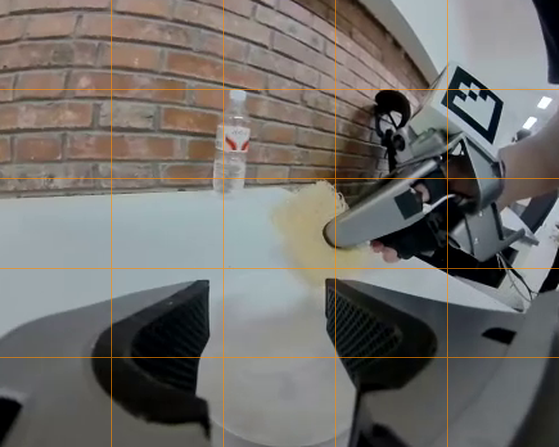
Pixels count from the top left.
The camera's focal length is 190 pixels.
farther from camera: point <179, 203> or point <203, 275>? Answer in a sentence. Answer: Point <179, 203> is further away.
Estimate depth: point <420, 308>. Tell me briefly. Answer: Approximately 2.2 inches.
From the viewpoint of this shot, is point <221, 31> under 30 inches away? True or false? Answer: True.
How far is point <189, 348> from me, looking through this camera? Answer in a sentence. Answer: It's roughly 3.2 inches from the lens.
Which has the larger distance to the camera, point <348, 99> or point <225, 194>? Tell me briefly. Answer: Probably point <348, 99>.
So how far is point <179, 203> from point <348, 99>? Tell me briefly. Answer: Looks like 25.0 inches.
